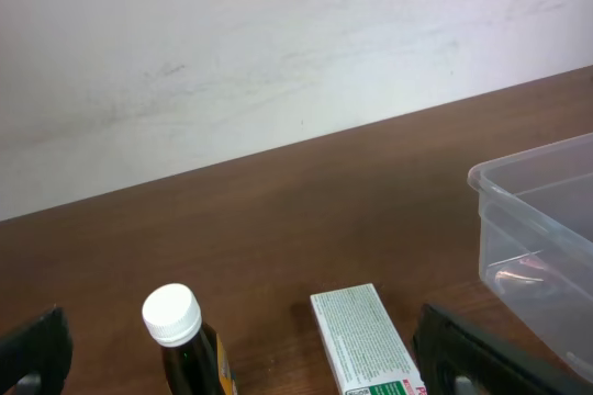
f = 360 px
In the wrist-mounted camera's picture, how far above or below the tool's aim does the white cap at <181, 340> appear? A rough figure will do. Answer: down 67 millimeters
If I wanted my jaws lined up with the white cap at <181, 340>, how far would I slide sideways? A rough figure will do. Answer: left 31 millimeters
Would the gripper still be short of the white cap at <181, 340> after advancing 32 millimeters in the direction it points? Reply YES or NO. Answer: YES
